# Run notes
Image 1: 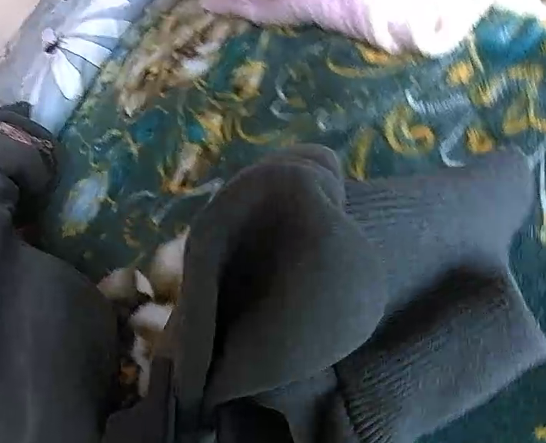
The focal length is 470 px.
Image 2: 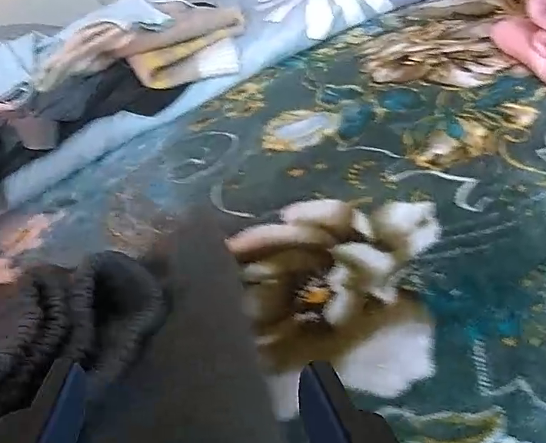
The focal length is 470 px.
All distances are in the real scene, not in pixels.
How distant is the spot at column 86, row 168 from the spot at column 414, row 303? Around 46.8 cm.
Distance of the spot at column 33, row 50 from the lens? Around 54.6 cm.
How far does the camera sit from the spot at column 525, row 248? Around 22.9 cm.
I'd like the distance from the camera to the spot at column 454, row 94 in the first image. Around 17.6 cm.
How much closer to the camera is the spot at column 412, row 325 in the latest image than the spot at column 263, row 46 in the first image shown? 6.3 cm.
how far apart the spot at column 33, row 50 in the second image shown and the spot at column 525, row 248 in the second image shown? Around 60.6 cm.
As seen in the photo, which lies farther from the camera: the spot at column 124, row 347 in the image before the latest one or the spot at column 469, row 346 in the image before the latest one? The spot at column 124, row 347 in the image before the latest one.
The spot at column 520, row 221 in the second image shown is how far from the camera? Around 24.5 cm.
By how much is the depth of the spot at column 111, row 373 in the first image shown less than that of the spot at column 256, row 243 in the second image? 10.4 cm.
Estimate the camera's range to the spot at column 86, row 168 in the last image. Around 56.6 cm.
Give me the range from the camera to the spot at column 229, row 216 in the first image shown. Around 10.9 cm.
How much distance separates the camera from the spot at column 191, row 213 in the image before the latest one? Around 25.1 cm.
